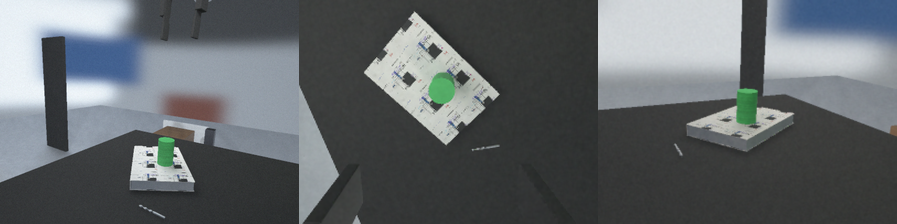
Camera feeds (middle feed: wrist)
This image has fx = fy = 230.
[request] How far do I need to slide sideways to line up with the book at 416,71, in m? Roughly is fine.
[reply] Left by 0.04 m
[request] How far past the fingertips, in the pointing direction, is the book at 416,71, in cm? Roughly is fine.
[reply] 31 cm
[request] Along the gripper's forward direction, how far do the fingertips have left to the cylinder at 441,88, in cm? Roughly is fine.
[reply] 24 cm
